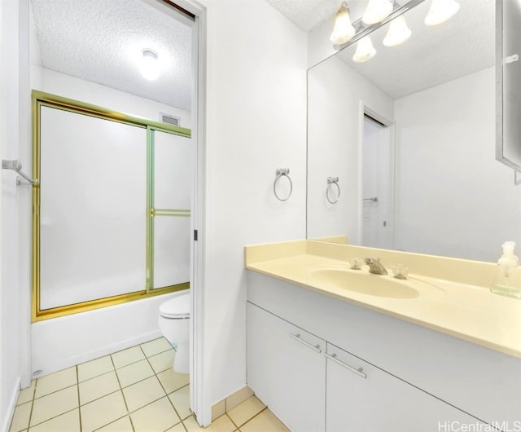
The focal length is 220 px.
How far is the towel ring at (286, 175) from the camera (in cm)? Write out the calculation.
Opposite edges: (282, 167), (282, 201)
Real size ≈ 22.1 cm
Apparent size = 201 - 167 = 34 px
Depth = focal length · real size / apparent size = 220 · 22.1 / 34 = 143.0 cm
